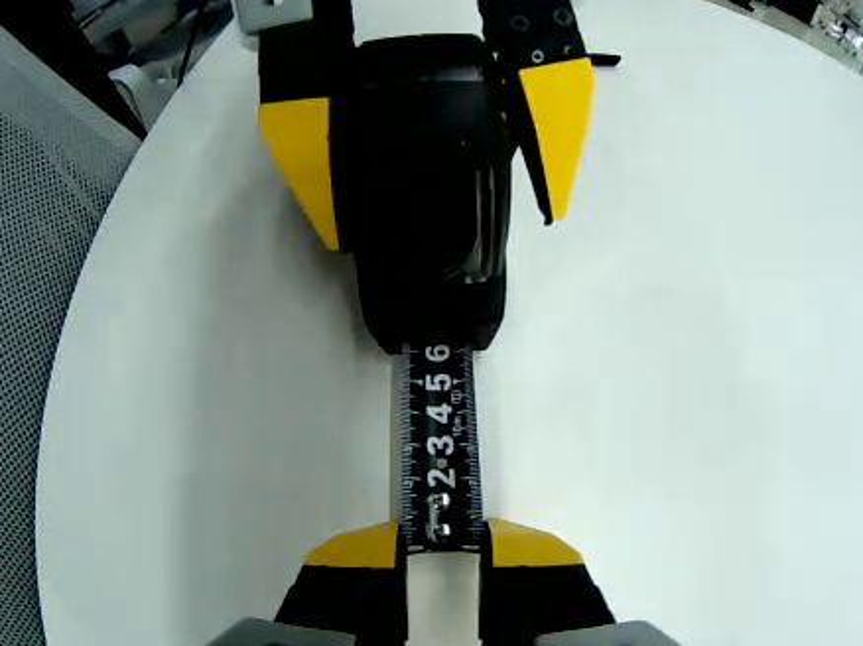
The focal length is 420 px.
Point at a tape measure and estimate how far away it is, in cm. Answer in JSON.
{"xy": [444, 516], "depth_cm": 10.8}
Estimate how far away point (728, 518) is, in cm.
11.9
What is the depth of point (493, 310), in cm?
12.5
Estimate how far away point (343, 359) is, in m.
0.148
